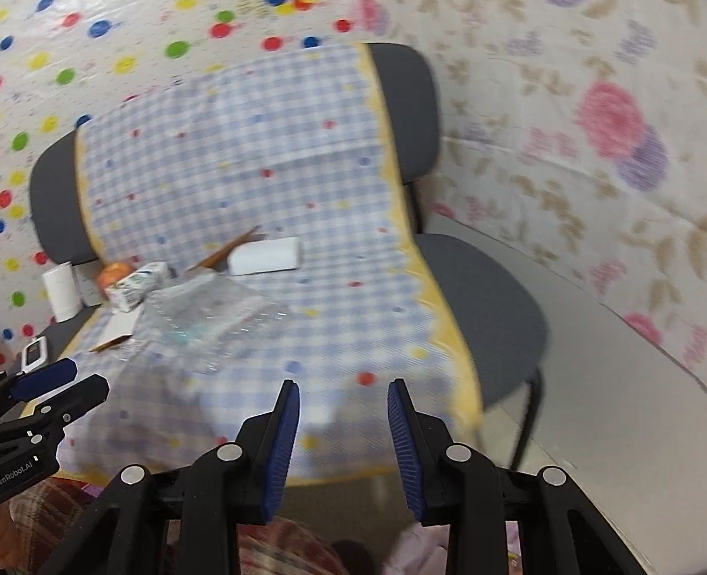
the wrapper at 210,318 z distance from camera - 36.9 centimeters
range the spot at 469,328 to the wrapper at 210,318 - 29.5 centimeters
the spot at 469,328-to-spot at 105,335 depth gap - 7.4 centimeters
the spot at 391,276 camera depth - 42.8 centimeters
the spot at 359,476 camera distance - 27.3 centimeters
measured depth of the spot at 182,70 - 53.2 centimeters
